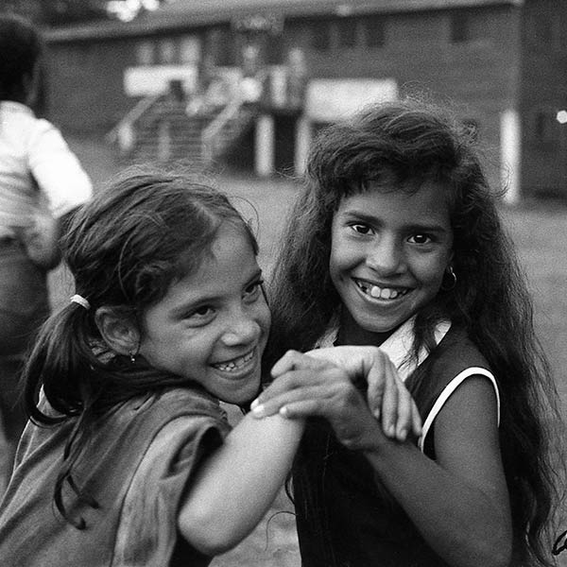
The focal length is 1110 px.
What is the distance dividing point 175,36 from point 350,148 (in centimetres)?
3347

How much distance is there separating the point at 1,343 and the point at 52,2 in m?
38.2

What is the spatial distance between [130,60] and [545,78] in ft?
46.8

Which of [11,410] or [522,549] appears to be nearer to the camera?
[522,549]

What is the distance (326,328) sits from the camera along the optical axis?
232cm

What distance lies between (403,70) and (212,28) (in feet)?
23.9

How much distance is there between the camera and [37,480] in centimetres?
189

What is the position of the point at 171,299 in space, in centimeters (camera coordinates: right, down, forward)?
(-18, 3, 182)

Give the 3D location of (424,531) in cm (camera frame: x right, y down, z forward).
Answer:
(23, 40, 180)

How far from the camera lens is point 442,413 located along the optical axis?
1.93 metres

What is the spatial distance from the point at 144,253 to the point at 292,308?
0.61m

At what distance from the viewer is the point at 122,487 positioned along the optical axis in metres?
1.74

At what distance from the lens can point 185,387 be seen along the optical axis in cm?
183

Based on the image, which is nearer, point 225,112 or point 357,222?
point 357,222

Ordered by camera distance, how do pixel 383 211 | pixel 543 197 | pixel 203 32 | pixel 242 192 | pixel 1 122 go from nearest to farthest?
pixel 383 211 → pixel 1 122 → pixel 242 192 → pixel 543 197 → pixel 203 32

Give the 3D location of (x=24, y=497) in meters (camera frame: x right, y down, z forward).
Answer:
(-0.44, 0.36, 1.89)

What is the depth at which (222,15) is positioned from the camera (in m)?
33.0

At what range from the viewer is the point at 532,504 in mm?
2275

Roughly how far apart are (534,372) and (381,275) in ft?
1.47

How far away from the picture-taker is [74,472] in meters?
1.83

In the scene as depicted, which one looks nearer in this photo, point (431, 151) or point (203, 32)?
point (431, 151)

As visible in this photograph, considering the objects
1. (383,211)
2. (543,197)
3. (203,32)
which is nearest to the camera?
(383,211)

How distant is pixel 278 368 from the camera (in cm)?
166
